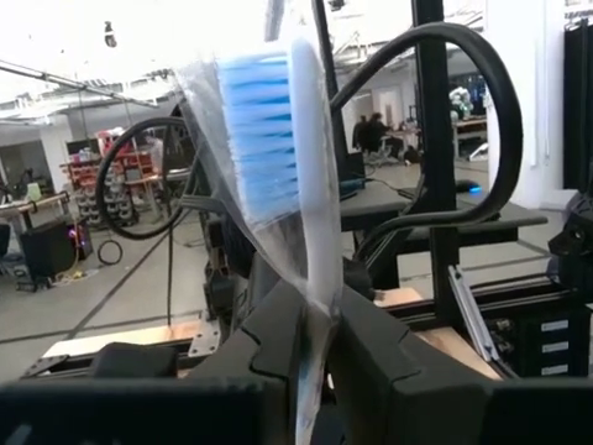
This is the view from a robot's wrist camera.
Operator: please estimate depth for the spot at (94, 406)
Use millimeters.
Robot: 34
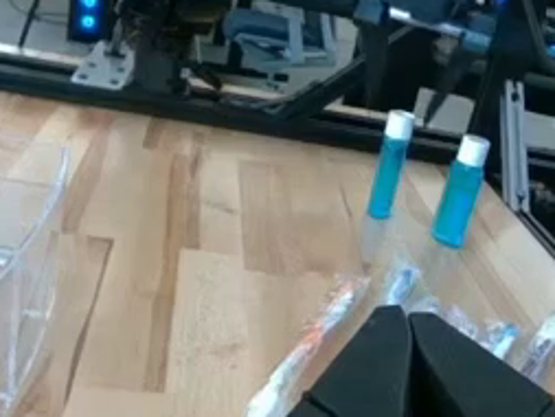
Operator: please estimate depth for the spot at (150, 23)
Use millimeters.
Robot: 709
